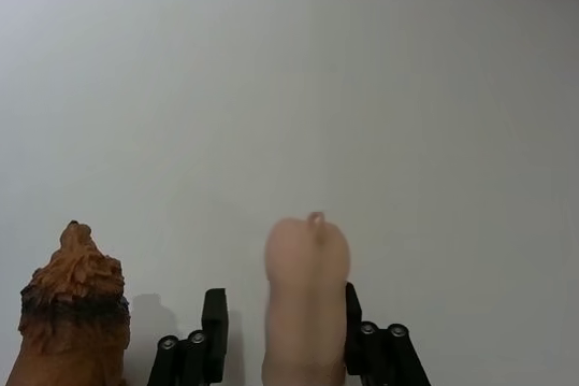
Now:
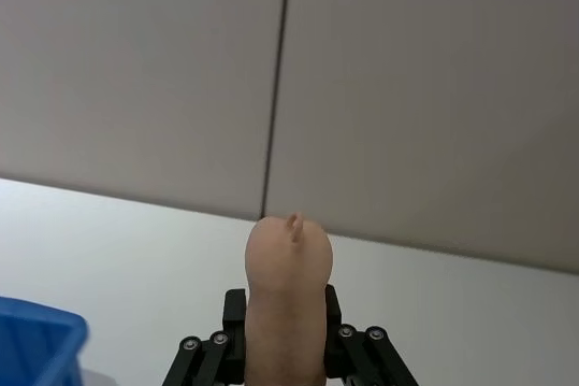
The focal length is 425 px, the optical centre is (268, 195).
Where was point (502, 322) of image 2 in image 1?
[461, 45]
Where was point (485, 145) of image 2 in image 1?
out of view
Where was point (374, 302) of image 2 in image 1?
[304, 44]
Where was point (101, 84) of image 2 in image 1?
out of view
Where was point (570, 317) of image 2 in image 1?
[540, 31]
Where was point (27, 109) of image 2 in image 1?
out of view
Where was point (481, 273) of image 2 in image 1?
out of view
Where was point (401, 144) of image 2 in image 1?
out of view
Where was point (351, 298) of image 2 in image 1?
[276, 43]
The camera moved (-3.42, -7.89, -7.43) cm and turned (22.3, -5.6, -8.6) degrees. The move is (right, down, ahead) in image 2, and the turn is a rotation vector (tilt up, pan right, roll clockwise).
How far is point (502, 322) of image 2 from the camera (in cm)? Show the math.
In image 1: (461, 45)
Lens distortion: small
Without the rotation = (461, 45) rotated by (-22.3, 5.6, 8.6) degrees = (512, 246)
Shift in y = 246 - 322 = -76 px
Pixels from centre = 246 - 195 = 51 px
Depth = (focal length * move down - pixels from centre * move ahead) / shift = (425 * (-7.89) - 51 * (-7.43)) / (-76) = (-3353.25 - (-378.93)) / (-76) = -2974.32 / (-76) = 39.1 cm
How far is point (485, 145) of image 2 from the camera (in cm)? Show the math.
In image 1: out of view, so can't triangulate
Depth by eye: about 40.3 cm
